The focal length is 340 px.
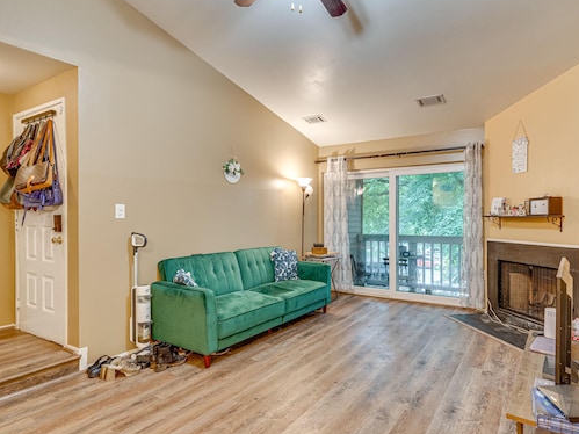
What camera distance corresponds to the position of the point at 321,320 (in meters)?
4.33

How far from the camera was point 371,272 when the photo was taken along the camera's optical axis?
562cm

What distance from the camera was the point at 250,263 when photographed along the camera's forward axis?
442 cm

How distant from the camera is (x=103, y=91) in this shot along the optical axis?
10.3ft

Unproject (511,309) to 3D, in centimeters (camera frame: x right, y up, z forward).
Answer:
(274, -114, 405)

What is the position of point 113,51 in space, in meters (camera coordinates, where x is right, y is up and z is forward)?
(-1.56, 1.47, 3.22)

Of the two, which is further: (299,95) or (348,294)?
(348,294)

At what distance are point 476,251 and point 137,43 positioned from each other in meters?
4.60

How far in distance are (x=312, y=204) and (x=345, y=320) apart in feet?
7.56

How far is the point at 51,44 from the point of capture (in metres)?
2.85

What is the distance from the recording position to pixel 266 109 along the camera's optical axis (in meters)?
4.94

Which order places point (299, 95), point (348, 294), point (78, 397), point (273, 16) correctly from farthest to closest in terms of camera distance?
point (348, 294) > point (299, 95) > point (273, 16) > point (78, 397)

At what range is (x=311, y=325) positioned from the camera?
416cm

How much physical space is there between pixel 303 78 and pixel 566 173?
9.79 feet

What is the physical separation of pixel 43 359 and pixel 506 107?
5.34 m

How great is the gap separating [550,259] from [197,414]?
3621 mm

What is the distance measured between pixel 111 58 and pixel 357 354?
11.5 feet

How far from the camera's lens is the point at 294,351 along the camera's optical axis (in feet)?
11.1

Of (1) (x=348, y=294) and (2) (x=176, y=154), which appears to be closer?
(2) (x=176, y=154)

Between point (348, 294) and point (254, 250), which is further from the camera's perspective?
point (348, 294)

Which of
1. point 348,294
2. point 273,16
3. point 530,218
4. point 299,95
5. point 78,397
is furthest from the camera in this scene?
point 348,294

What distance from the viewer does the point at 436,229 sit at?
197 inches

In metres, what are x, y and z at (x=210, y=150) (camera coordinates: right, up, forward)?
(-0.91, 0.78, 4.12)
